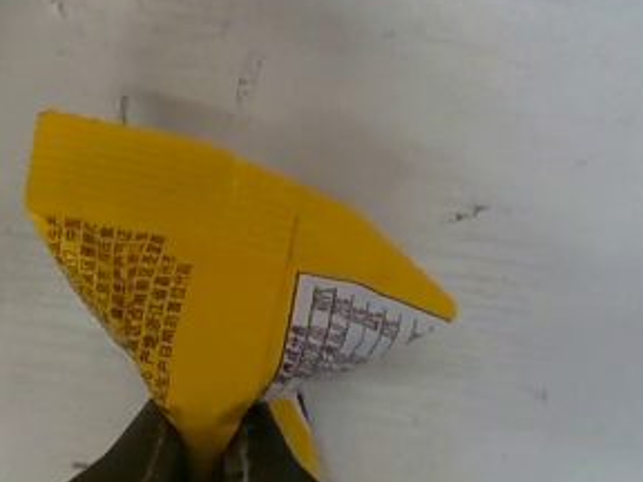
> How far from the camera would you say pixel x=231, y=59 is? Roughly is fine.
Pixel x=231, y=59 sits about 6in away.
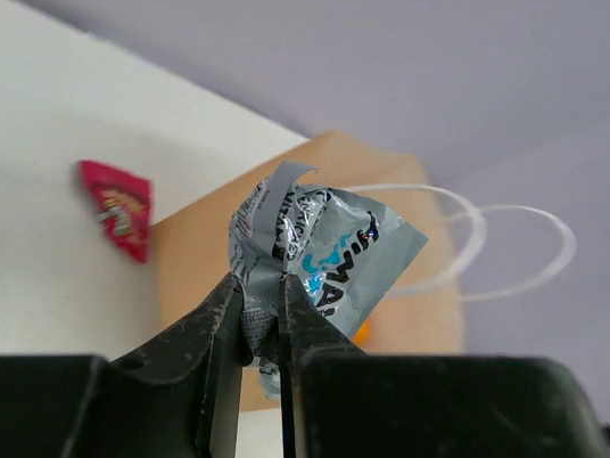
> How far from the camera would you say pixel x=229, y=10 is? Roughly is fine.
Pixel x=229, y=10 sits about 21in away.
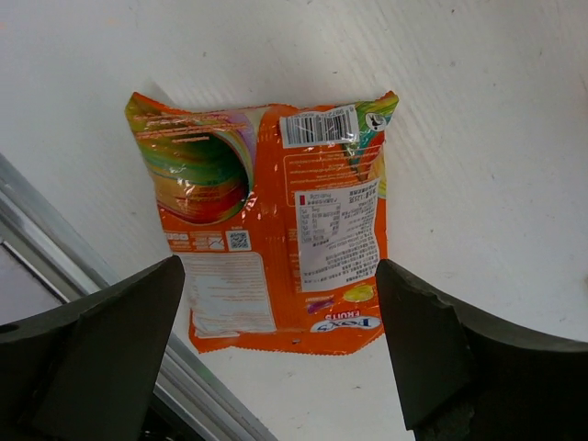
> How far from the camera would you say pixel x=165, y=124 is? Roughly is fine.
Pixel x=165, y=124 sits about 7in away.
